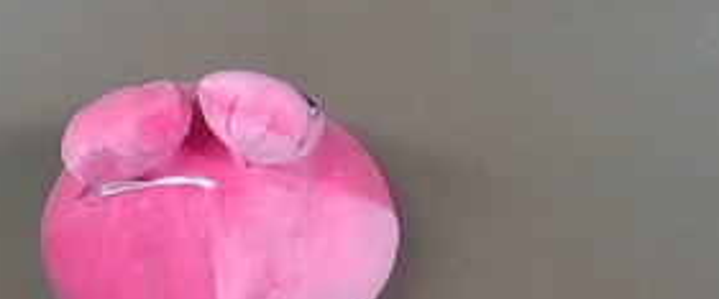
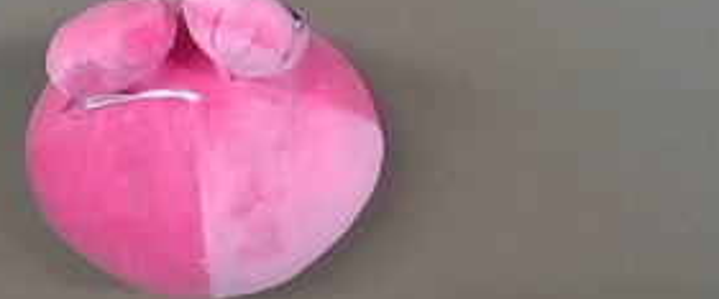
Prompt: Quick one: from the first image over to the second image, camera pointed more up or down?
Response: Down

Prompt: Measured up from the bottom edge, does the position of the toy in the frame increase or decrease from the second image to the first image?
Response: Decrease

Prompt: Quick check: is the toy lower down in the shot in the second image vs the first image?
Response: No

